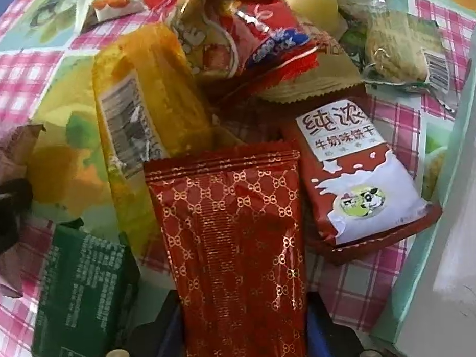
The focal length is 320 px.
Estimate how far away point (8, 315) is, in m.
0.141
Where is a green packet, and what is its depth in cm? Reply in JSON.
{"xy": [81, 289], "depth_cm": 11.7}
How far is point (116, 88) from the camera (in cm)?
12.8
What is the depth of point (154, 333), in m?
0.088
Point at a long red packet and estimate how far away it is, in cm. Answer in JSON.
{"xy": [239, 279], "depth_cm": 11.0}
